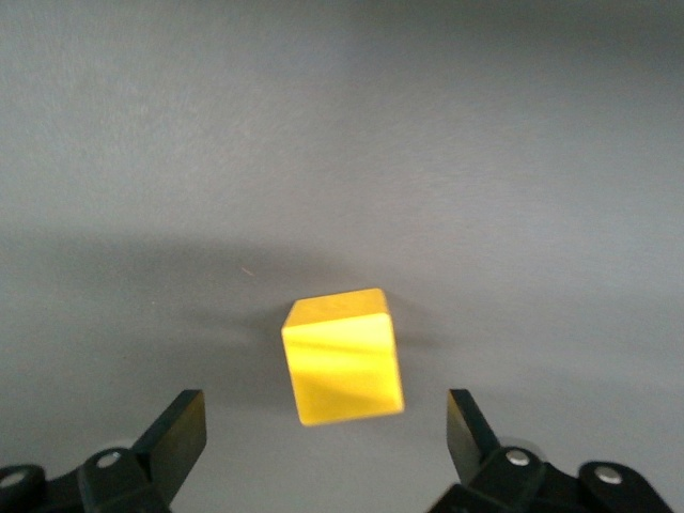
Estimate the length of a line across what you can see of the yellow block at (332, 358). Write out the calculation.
Physical size: about 4.8 cm
Endpoints: (288, 365), (394, 349)
Size in the image = sqrt((394 - 288)^2 + (365 - 349)^2) = 107 px
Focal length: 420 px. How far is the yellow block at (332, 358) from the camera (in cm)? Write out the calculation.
Depth = focal length * physical size / size in the image = 420 * 4.8 / 107 = 18.8 cm
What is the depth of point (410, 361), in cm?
23.7
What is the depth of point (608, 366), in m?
0.237
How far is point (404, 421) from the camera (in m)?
0.243
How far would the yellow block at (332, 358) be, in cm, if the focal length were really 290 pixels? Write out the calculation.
Depth = focal length * physical size / size in the image = 290 * 4.8 / 107 = 13.0 cm
